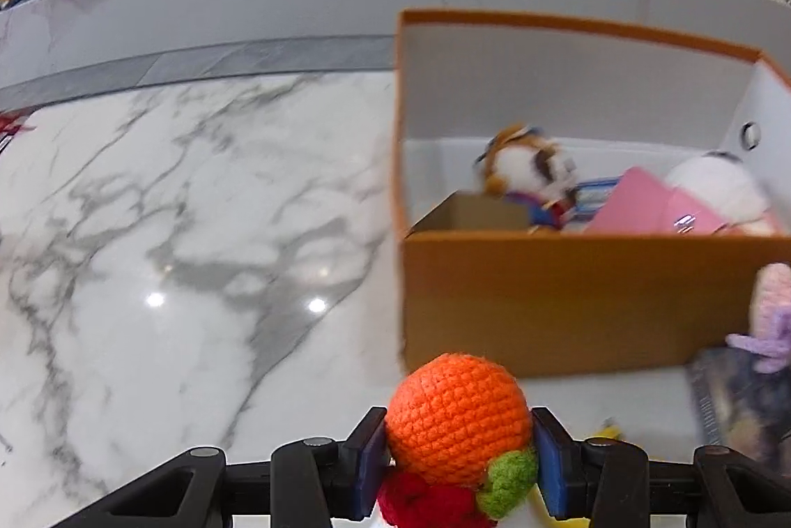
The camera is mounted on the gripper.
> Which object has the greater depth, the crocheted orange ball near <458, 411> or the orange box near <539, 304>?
the orange box
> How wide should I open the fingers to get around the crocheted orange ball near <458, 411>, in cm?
3.7 centimetres
